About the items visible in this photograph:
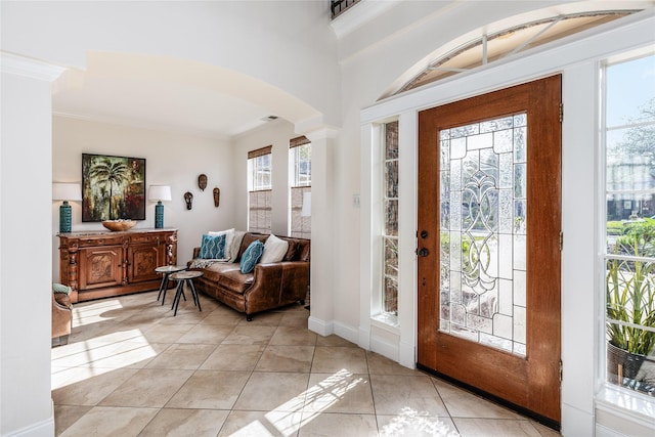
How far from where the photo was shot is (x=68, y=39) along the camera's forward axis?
5.90 feet

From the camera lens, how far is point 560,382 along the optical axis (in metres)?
1.80

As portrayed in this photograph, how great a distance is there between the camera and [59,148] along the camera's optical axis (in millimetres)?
4781

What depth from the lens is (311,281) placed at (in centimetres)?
347

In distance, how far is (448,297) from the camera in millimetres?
2367

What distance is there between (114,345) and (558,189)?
3.87m

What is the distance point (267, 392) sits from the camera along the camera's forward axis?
2230 mm

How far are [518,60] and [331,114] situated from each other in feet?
5.37

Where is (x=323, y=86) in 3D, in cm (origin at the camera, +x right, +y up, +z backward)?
(-4, 129, -305)

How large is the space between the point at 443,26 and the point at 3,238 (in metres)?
3.05

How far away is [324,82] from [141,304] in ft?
12.5

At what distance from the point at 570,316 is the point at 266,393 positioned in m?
1.99

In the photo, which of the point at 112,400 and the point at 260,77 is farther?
the point at 260,77

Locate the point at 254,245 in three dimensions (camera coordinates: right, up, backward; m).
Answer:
(-0.98, -0.36, -4.19)

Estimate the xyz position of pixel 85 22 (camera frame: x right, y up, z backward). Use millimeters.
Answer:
(-1439, 1168, -1854)

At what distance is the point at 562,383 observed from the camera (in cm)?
179

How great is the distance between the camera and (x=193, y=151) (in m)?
6.07

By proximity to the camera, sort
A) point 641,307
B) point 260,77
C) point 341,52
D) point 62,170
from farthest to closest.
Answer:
1. point 62,170
2. point 341,52
3. point 260,77
4. point 641,307

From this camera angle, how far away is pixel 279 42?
2.71 meters

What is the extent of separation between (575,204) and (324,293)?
2.28m

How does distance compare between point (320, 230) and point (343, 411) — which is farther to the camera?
point (320, 230)

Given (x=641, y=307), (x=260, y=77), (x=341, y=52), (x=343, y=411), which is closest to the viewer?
(x=641, y=307)

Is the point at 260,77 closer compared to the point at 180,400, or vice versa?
the point at 180,400
